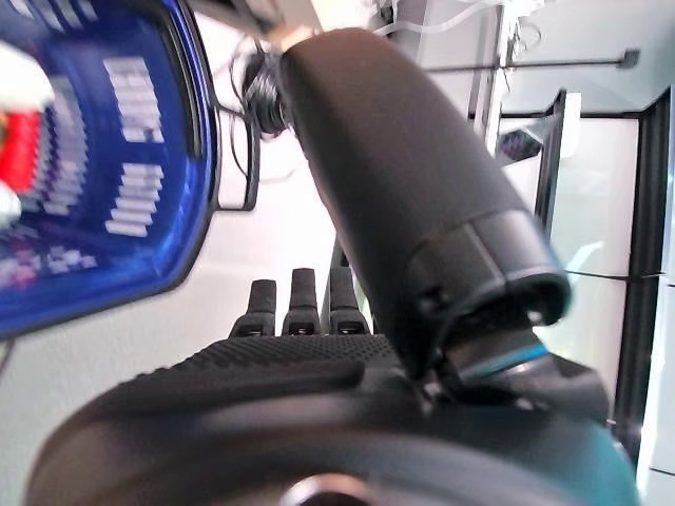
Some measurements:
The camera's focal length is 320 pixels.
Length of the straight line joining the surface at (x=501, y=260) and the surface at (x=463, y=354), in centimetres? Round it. 2 cm.
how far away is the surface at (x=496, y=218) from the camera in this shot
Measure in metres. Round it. 0.06 m.
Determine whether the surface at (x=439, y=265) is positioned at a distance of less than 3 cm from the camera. Nope.
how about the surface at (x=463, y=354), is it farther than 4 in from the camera Nope.
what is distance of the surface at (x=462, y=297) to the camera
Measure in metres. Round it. 0.05 m.
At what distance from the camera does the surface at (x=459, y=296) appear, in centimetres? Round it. 5 cm.
